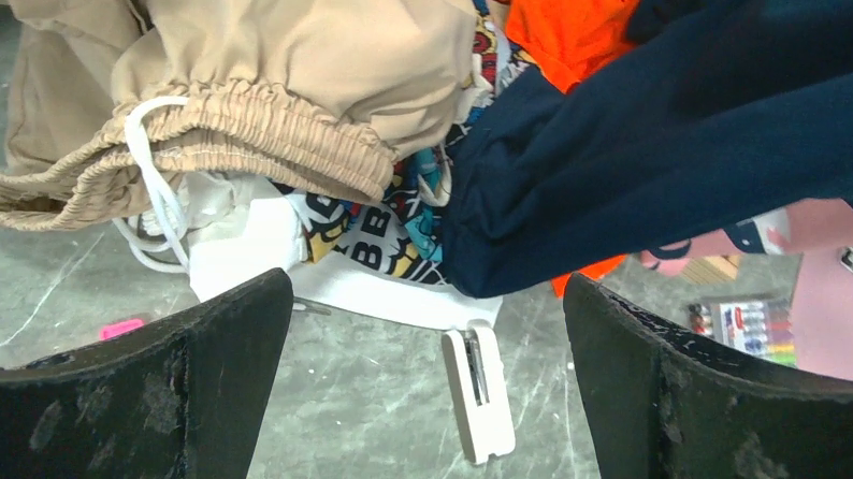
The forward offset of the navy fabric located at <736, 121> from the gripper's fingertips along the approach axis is 3.3in.
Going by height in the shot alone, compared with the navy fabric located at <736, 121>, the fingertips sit lower.
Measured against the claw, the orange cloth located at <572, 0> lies right.
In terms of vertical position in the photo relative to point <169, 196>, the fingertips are further down.
